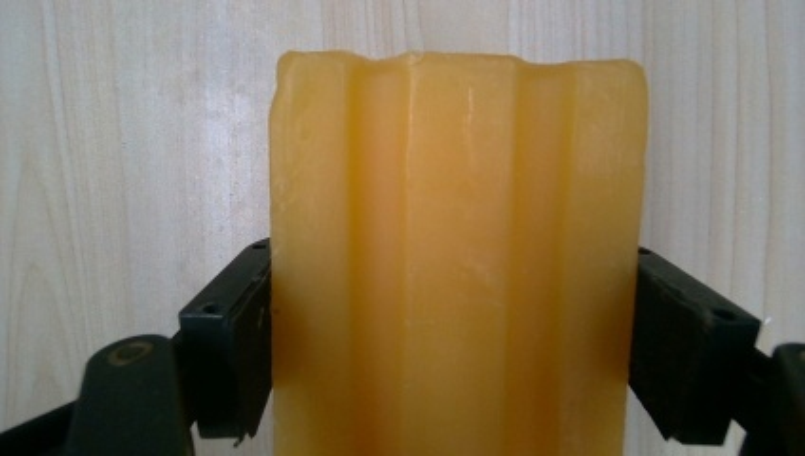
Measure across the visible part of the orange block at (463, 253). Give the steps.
Real size ≈ 6.8 cm
Endpoints: (272, 253), (635, 253)
Apparent size = 635 - 272 = 363 px
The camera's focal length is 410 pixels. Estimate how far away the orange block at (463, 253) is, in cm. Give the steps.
Depth = focal length * real size / apparent size = 410 * 6.8 / 363 = 7.7 cm
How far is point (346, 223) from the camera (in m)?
0.075
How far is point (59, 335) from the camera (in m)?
0.167
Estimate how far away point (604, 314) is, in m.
0.077
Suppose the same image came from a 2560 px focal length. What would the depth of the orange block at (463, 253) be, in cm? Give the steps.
Depth = focal length * real size / apparent size = 2560 * 6.8 / 363 = 48.0 cm
